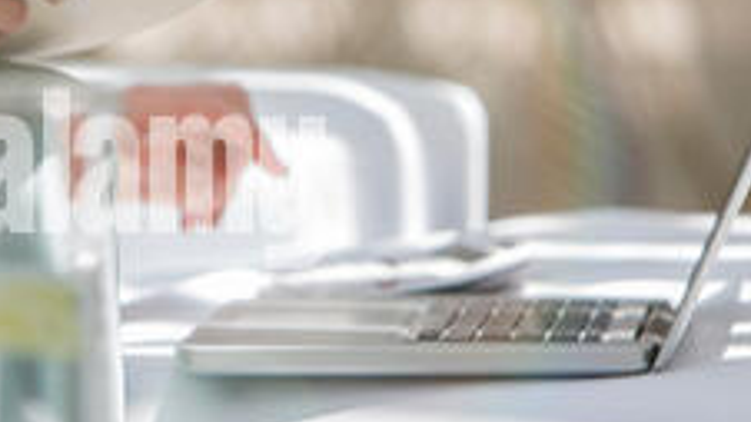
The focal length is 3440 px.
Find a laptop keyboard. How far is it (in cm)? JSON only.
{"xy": [530, 320], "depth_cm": 175.3}
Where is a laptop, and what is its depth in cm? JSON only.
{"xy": [496, 317], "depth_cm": 176.4}
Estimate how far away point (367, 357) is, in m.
1.690
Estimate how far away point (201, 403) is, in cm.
168.8
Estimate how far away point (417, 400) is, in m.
1.657
